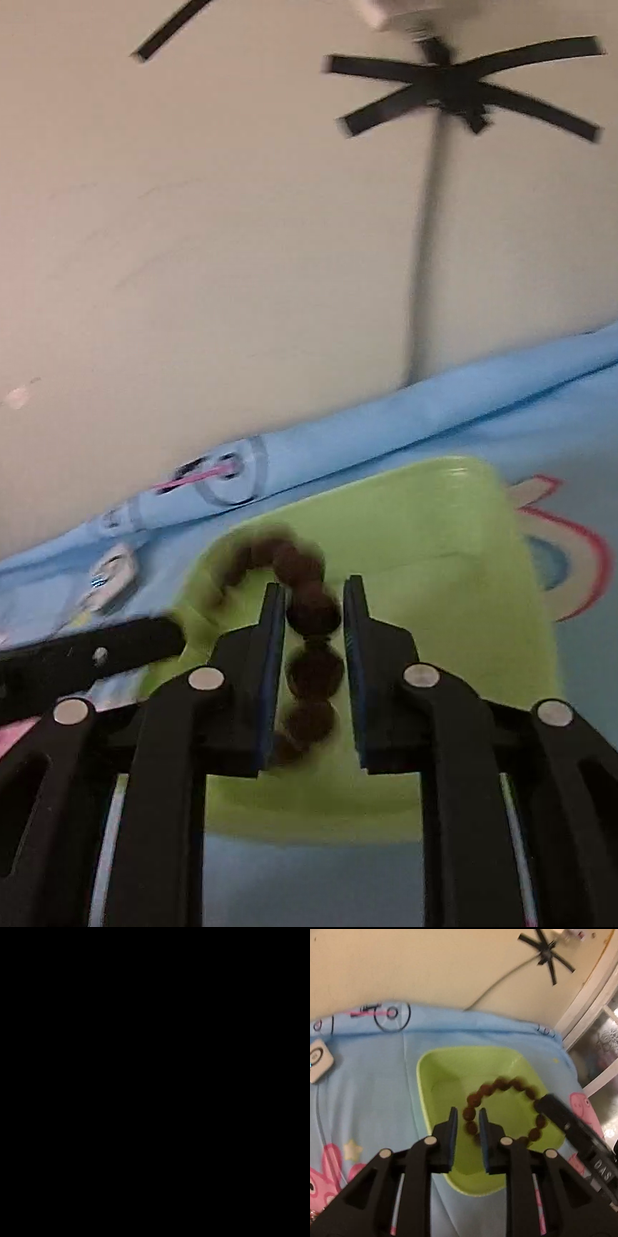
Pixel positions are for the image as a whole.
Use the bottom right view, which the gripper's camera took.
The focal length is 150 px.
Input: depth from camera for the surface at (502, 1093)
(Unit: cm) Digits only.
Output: 23
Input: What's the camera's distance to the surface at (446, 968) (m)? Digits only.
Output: 0.21
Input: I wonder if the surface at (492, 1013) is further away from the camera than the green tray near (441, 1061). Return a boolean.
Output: True
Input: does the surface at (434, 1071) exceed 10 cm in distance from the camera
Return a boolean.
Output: True
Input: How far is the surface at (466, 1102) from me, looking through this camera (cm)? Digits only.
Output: 20
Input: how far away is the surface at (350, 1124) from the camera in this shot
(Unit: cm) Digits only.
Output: 14
